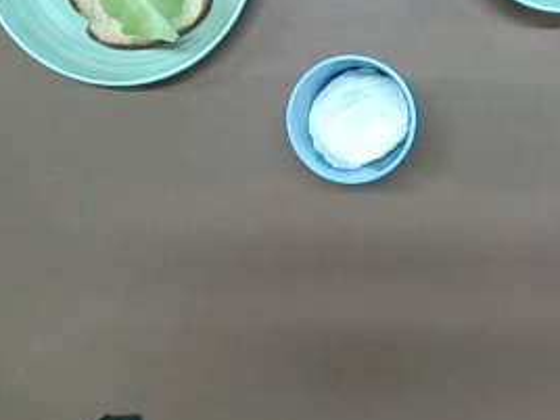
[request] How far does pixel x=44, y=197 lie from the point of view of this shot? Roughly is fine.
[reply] About 65 cm.
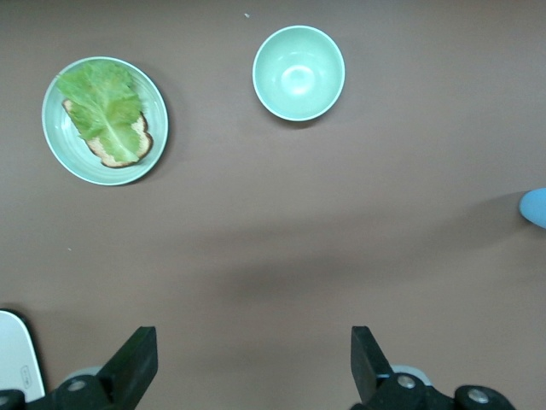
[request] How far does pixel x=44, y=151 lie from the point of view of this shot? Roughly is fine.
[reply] About 55 cm.
